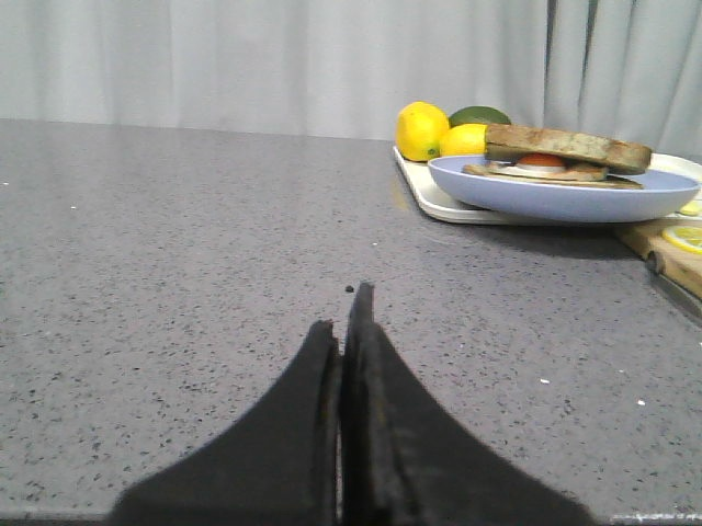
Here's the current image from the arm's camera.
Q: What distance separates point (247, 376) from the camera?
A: Approximately 257 millimetres.
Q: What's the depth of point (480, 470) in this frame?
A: Roughly 66 millimetres.
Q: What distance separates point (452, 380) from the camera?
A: Looks like 261 millimetres.
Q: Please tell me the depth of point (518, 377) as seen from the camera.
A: Depth: 267 millimetres.
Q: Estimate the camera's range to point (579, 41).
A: About 735 millimetres from the camera.
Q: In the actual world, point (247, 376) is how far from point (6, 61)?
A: 685 millimetres or so.
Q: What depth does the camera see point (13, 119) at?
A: 753 millimetres or so.
